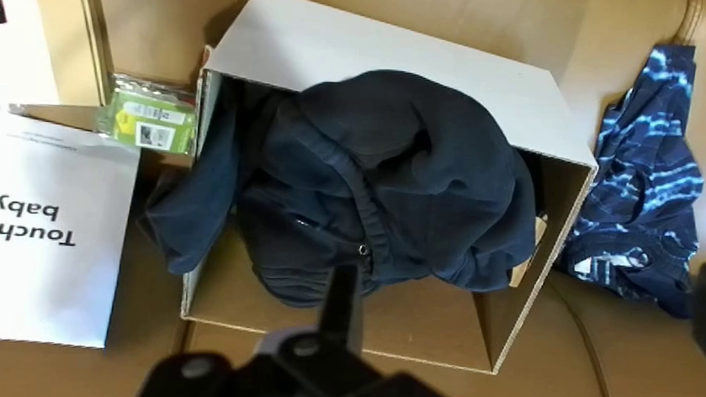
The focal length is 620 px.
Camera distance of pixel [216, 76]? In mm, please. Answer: ~600 millimetres
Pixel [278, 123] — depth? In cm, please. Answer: ~60.9 centimetres
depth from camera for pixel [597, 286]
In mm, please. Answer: ~1047 millimetres
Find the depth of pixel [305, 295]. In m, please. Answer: ~0.745 metres
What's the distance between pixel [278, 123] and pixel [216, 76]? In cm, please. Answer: ~7.0 centimetres
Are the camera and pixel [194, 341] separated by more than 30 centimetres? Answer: Yes
